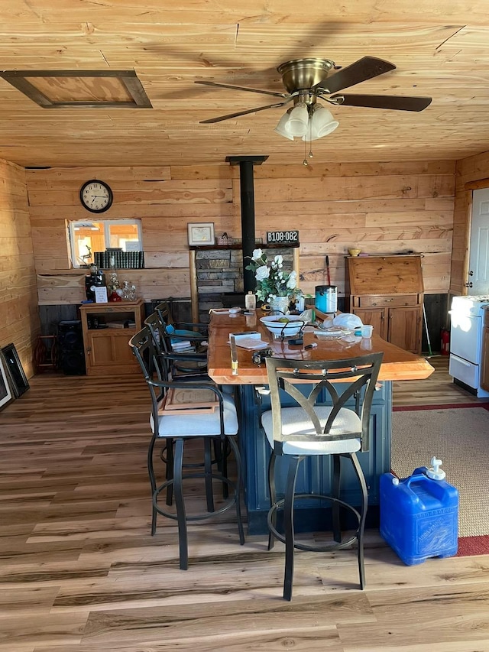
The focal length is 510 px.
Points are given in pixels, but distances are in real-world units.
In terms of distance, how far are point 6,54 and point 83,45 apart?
0.41m

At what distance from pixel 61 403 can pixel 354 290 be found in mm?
3653

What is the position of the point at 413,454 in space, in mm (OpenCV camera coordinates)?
(1226, 930, 3660)

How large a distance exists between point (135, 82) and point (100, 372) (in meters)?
3.89

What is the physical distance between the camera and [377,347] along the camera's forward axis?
8.59 feet

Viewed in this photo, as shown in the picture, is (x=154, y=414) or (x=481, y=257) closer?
(x=154, y=414)

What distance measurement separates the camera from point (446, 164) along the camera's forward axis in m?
6.54

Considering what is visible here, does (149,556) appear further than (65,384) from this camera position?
No

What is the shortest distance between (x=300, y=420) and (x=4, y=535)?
1.82m

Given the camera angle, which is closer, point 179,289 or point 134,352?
point 134,352

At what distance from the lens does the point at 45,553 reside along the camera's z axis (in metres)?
2.63

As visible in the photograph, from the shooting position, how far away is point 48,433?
4.29 m

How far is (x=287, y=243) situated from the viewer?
20.8 ft

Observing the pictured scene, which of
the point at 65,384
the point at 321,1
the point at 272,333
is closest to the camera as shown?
the point at 321,1

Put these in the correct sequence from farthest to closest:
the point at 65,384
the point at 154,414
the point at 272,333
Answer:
the point at 65,384 → the point at 272,333 → the point at 154,414

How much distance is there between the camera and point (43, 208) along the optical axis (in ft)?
20.6

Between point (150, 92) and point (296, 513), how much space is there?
2.63 m

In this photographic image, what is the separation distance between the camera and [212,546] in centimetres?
264

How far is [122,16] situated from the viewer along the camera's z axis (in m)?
2.03

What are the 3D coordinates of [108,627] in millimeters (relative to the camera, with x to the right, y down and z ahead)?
(-567, 1252, 2102)

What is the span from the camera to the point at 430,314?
268 inches

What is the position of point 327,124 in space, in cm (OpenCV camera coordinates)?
(43, -104, 262)

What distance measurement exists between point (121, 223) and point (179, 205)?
788mm
